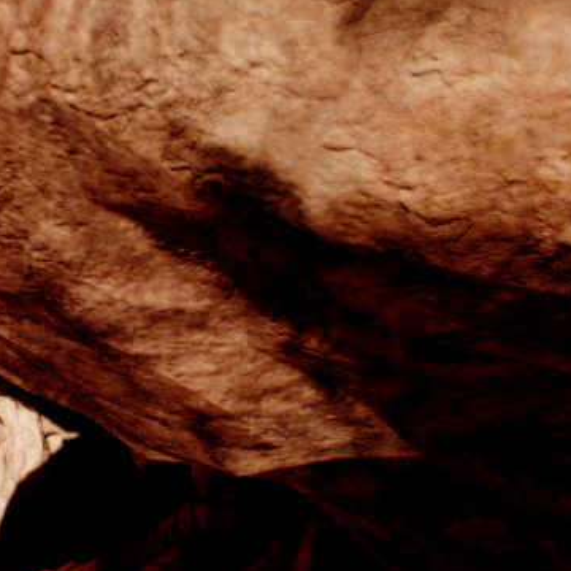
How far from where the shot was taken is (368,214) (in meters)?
2.14

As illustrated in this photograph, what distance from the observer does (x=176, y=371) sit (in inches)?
142

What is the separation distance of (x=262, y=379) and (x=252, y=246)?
1.39m

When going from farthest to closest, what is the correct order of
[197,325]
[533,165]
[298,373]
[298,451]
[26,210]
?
[298,451]
[298,373]
[197,325]
[26,210]
[533,165]

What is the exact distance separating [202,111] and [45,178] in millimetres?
964

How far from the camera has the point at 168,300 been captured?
120 inches

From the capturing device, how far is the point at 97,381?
4.15m

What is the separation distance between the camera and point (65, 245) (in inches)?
108

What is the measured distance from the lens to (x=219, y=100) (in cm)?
202

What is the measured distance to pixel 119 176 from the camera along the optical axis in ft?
7.69

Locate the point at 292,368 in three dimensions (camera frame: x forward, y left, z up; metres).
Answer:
(3.66, -0.03, -0.60)

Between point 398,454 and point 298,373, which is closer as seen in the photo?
point 298,373

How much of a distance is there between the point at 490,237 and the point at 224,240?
122cm

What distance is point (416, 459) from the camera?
4.85 meters

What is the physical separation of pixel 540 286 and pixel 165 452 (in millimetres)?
5347

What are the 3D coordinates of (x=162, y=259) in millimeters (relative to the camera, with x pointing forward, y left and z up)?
(2829, 712, 146)

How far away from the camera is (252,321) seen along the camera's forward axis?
10.7 feet

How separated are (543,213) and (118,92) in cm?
165

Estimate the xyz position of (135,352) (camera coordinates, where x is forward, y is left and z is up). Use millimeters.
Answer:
(3458, 1074, -482)

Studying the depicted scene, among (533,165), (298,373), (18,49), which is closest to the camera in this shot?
(533,165)

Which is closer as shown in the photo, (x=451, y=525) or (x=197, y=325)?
(x=197, y=325)

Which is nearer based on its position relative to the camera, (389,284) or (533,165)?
(533,165)

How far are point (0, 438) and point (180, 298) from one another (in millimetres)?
11702
